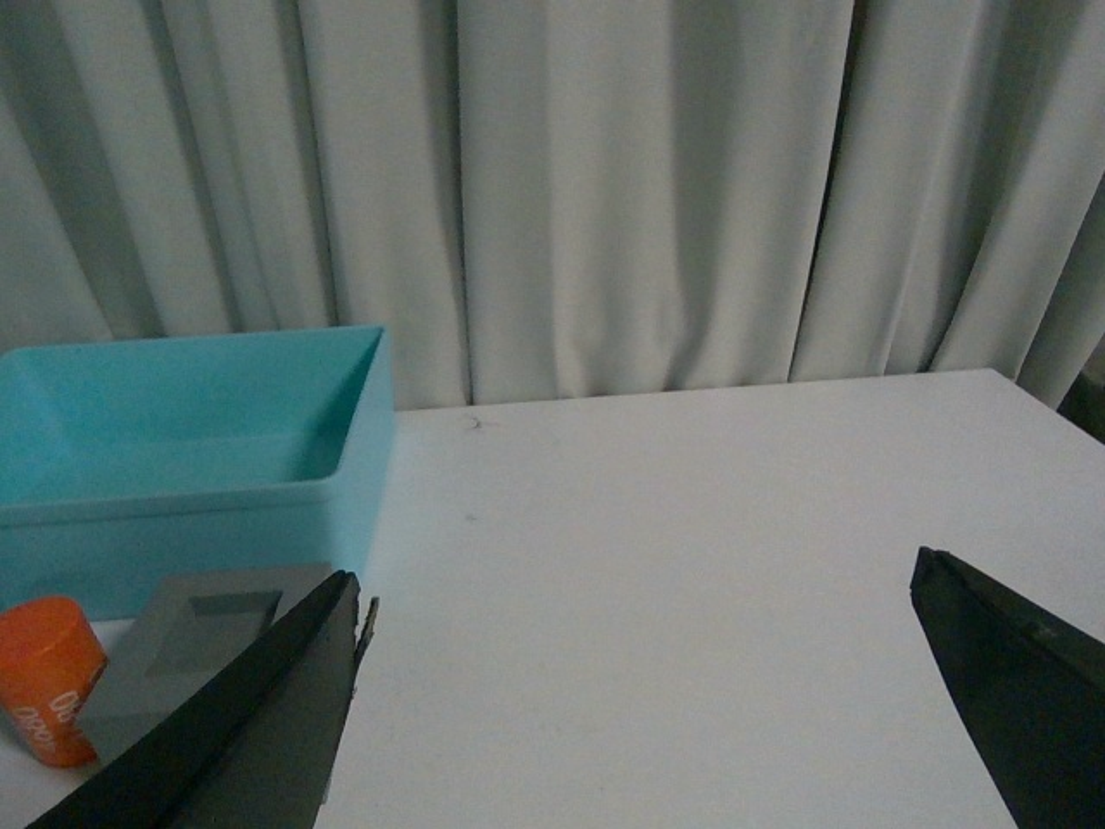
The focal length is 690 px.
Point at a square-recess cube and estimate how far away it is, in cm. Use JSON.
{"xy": [199, 631], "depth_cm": 35.9}
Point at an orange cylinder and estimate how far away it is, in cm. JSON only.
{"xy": [47, 679], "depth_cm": 33.7}
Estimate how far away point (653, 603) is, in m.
0.46
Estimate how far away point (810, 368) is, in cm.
71.7
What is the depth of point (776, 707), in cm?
39.1
